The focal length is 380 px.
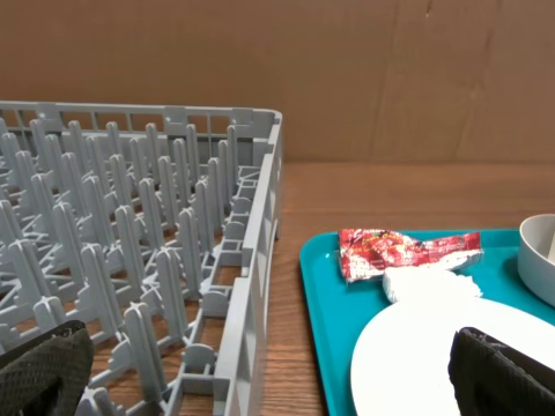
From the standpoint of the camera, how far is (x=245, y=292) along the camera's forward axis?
7.83 inches

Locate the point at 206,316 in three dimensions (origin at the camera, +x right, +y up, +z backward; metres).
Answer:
(-0.059, -0.089, -0.308)

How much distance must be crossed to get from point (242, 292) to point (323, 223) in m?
0.270

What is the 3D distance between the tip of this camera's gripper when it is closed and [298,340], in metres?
0.221

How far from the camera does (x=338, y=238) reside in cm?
39.9

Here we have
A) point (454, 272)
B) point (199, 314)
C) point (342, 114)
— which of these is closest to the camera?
point (199, 314)

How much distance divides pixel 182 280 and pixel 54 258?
13.0 centimetres

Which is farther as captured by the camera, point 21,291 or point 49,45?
point 49,45

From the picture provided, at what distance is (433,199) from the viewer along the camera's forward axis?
20.29 inches

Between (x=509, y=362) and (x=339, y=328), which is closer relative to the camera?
(x=509, y=362)

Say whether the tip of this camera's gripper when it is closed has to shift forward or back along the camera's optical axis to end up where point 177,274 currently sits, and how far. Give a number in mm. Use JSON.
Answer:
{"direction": "forward", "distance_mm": 162}

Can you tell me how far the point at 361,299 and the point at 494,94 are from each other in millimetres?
432

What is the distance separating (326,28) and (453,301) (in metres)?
0.395

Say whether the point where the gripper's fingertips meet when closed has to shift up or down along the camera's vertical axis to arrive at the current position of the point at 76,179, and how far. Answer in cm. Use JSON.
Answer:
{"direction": "up", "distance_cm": 6.5}

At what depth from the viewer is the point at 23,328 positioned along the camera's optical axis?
0.299 meters

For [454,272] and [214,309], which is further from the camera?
[454,272]

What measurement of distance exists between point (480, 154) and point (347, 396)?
0.519 meters

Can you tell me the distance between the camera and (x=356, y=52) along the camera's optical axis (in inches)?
21.08

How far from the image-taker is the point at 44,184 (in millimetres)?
348

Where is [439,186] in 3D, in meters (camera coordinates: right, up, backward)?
(0.236, 0.031, -0.547)

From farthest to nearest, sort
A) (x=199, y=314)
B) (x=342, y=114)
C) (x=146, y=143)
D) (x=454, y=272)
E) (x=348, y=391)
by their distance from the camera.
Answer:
(x=342, y=114) → (x=146, y=143) → (x=454, y=272) → (x=199, y=314) → (x=348, y=391)

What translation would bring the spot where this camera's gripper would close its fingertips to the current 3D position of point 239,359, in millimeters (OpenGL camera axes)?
(-15, -37, -80)

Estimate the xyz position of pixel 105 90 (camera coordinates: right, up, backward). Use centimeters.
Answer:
(-25.8, 17.6, -55.7)

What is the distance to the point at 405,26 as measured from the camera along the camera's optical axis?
51.9 centimetres

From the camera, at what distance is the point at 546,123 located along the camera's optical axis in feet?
1.982

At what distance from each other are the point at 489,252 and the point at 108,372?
385mm

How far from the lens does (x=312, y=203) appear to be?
497 mm
